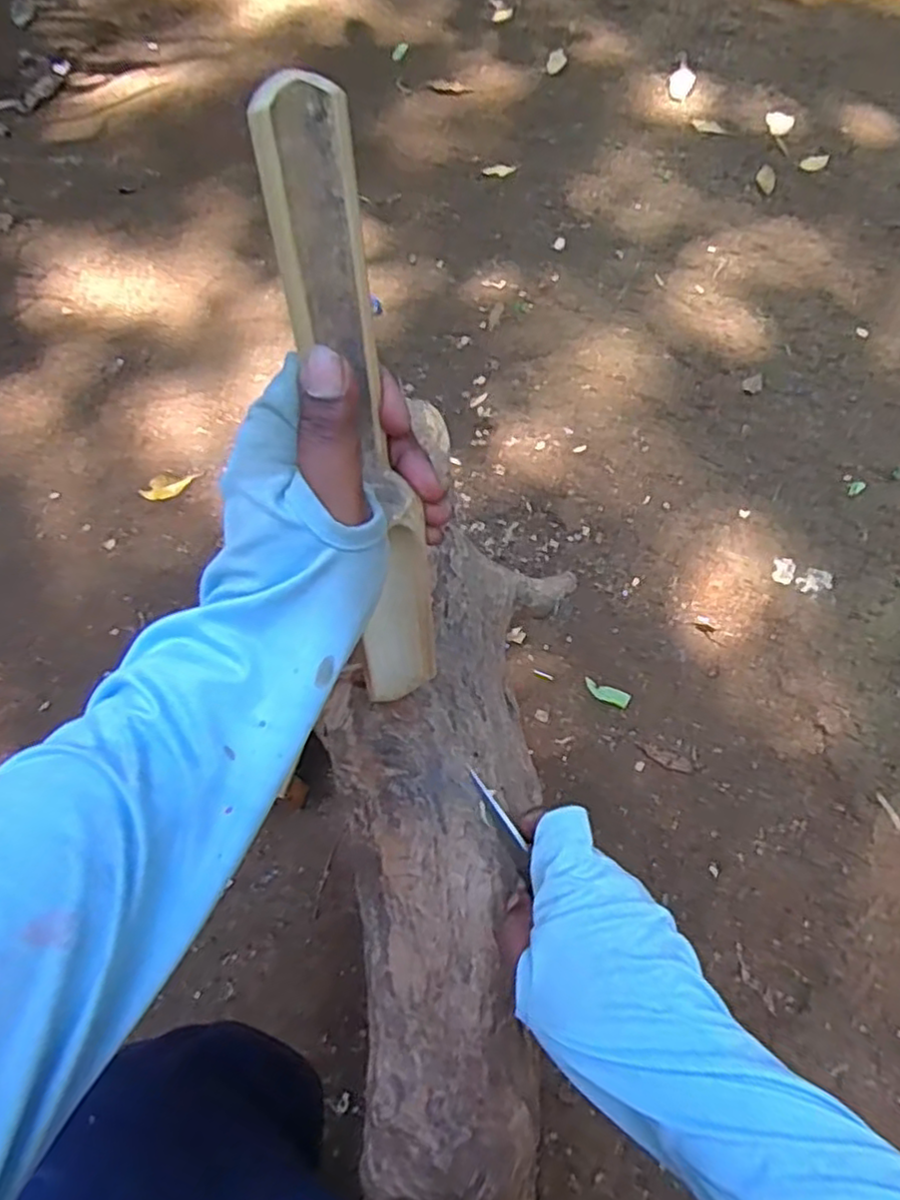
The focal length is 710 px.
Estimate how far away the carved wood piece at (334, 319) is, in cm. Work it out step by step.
Opposite edges: (290, 71), (402, 694)
Physical size ≈ 26.5 cm
Apparent size = √((402 − 290)² + (694 − 71)²) = 633 px
Depth = focal length × physical size / apparent size = 710 × 26.5 / 633 = 29.7 cm
